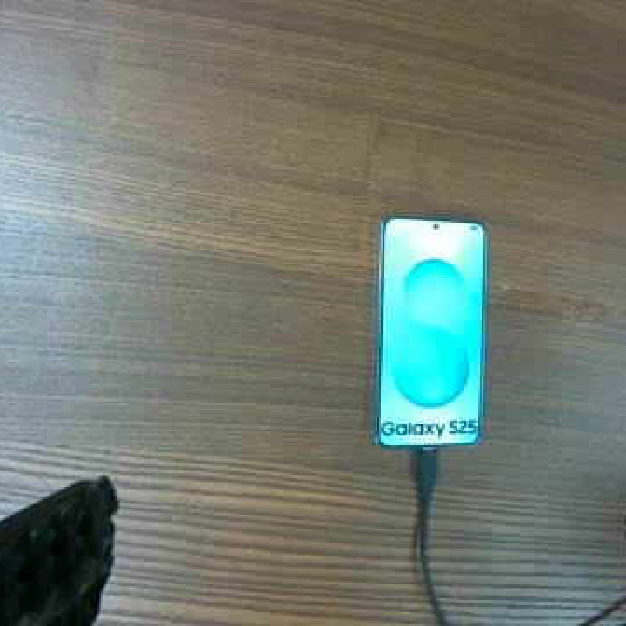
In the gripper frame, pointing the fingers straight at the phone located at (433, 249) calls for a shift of 3.3 centimetres right and 4.8 centimetres down.
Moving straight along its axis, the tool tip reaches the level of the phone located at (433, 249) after 26.8 centimetres.
